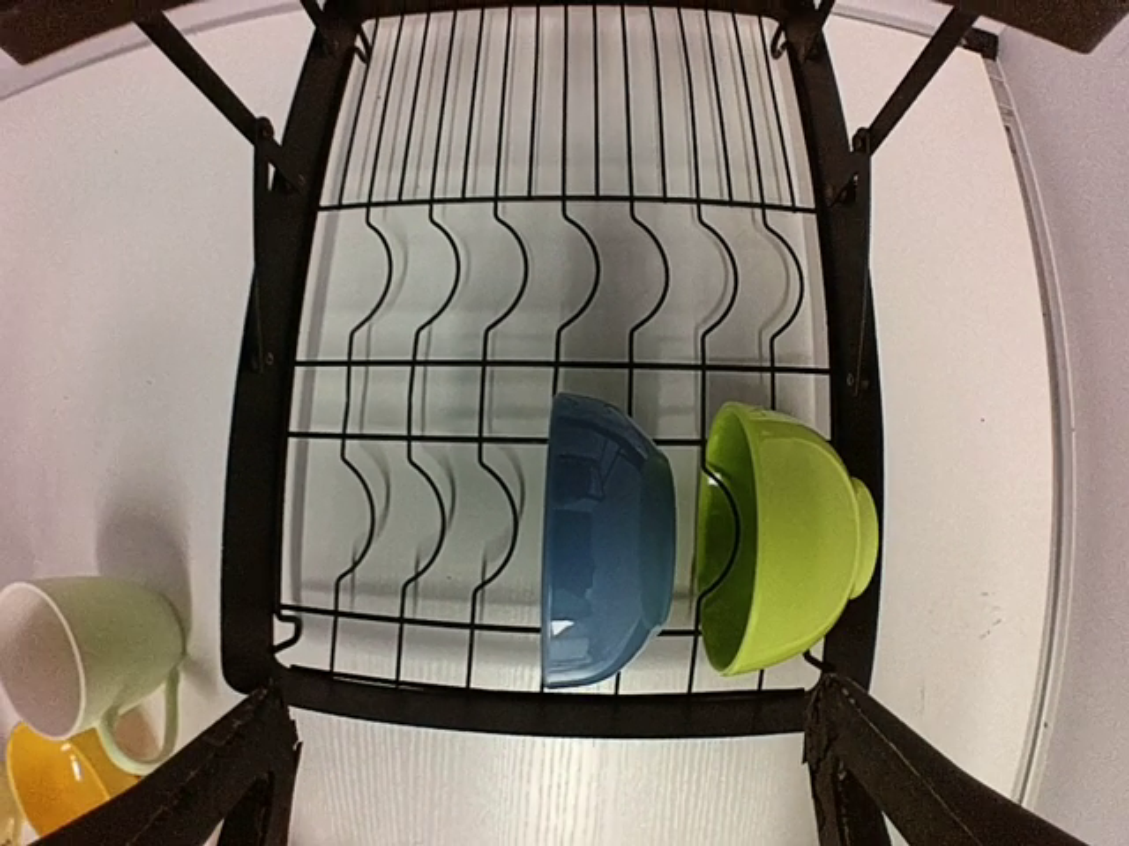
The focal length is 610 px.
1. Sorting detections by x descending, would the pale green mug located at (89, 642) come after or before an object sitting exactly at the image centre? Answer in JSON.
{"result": "after"}
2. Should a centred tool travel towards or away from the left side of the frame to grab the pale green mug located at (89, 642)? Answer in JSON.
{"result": "towards"}
